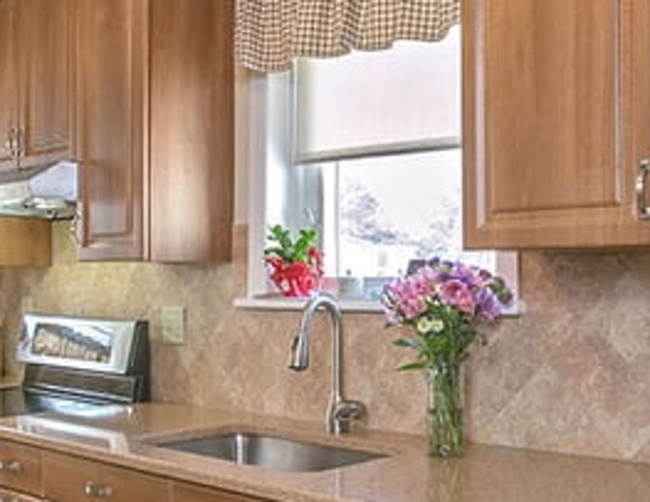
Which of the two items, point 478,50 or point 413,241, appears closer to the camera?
point 478,50

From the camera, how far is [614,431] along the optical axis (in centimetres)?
208

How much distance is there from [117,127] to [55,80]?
1.30 feet

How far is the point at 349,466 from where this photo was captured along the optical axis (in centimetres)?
226

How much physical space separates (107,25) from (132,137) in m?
0.37

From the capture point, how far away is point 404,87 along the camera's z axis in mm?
2658

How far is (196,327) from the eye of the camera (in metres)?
3.20

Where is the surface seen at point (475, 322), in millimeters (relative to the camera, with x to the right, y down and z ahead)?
(352, 167, 2224)

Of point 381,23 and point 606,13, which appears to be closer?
point 606,13

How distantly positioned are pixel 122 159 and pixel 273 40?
58 centimetres

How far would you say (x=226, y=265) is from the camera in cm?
310

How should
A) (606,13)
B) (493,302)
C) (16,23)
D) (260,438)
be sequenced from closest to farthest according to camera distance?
(606,13), (493,302), (260,438), (16,23)

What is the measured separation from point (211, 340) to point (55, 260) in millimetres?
1052

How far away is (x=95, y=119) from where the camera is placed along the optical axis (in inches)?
122

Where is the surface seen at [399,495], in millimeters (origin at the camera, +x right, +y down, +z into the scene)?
(140, 459, 1795)

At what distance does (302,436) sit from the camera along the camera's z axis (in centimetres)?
257

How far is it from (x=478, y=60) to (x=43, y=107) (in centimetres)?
181

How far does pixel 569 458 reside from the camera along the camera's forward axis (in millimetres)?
2107

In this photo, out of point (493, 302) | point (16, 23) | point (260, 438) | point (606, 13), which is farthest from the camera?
point (16, 23)

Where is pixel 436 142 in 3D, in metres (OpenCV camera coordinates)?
(0.30, -0.29, 2.57)

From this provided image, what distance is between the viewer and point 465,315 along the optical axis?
2.18 metres

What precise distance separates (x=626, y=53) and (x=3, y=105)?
2435mm
